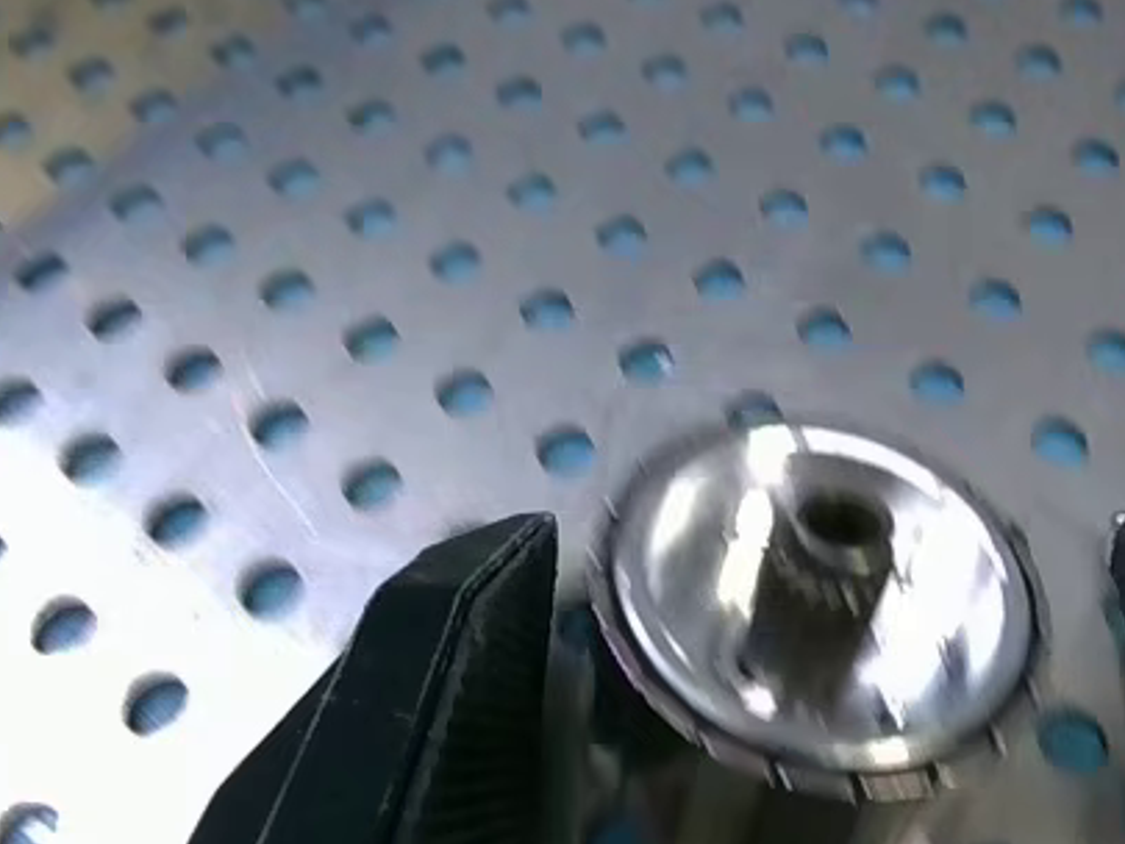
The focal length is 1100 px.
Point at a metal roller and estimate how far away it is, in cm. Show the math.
Position in the image: (820, 614)
Edges: (592, 580), (998, 754)
Size in pixels = √((998 − 592)² + (754 − 580)²) = 442 px
Real size ≈ 3.3 cm
Distance = focal length × real size / size in pixels = 1100 × 3.3 / 442 = 8.2 cm
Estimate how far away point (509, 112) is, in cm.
16.4
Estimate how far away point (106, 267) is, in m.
0.143
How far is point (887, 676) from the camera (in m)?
0.080
